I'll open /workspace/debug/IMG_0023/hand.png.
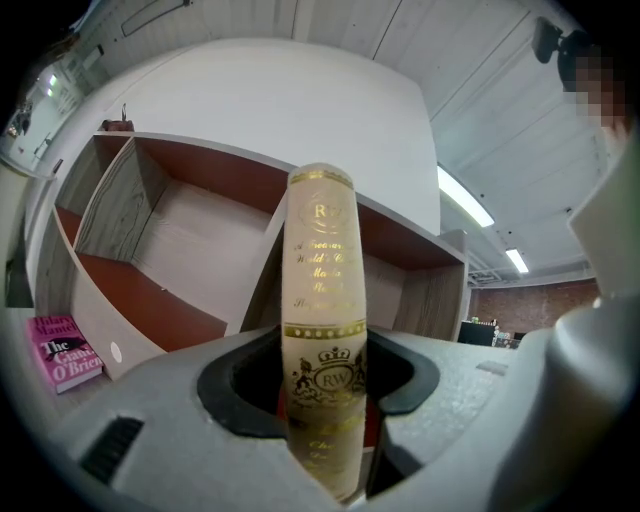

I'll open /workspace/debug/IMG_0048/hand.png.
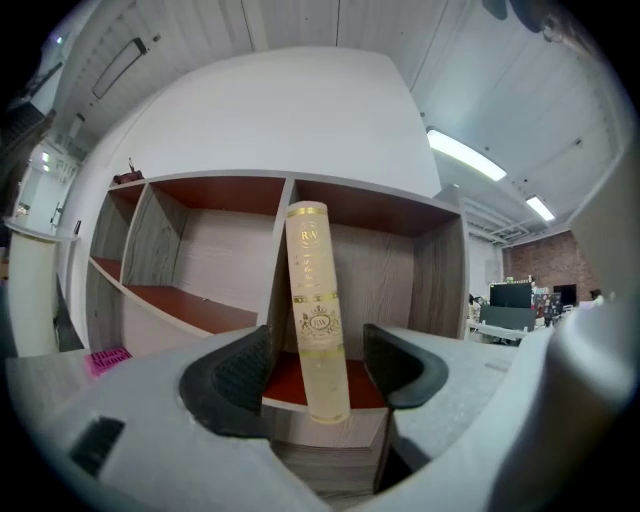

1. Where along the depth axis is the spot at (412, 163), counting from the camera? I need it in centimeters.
34.9
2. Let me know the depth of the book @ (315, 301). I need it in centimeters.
12.5
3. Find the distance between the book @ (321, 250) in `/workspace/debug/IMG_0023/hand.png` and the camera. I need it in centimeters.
8.4
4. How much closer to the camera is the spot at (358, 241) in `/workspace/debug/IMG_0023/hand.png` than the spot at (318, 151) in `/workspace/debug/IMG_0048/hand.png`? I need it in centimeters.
24.9
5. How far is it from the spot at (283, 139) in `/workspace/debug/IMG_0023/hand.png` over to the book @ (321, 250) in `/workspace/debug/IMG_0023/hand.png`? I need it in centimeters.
36.0
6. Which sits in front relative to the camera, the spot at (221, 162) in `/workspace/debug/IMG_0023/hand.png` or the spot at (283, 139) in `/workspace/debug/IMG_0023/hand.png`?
spot at (221, 162) in `/workspace/debug/IMG_0023/hand.png`
